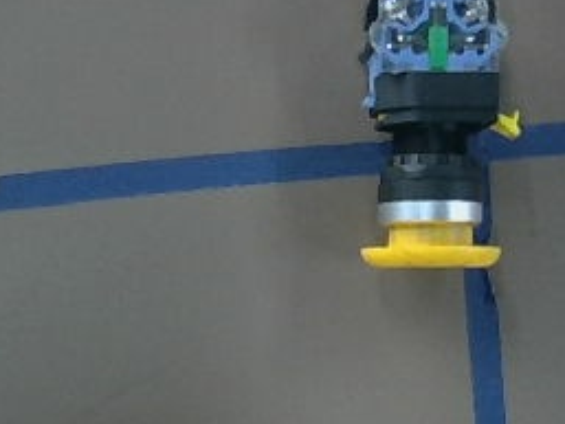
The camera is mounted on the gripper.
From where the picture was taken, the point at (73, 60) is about 297mm away.
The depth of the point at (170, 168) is 300mm.
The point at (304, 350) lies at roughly 303mm from the camera.
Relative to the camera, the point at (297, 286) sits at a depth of 303mm.
